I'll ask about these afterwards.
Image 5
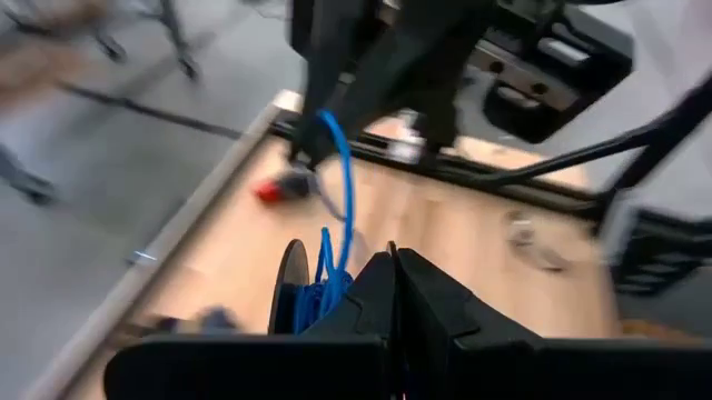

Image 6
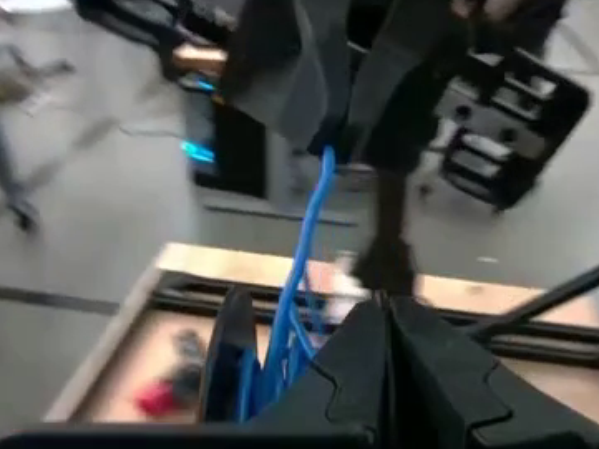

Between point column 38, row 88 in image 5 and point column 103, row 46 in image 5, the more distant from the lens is point column 103, row 46 in image 5.
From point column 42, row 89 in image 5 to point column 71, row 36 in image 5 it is 0.4 meters.
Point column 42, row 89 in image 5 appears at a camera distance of 1.5 meters.
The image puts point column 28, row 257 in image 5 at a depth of 1.4 meters.
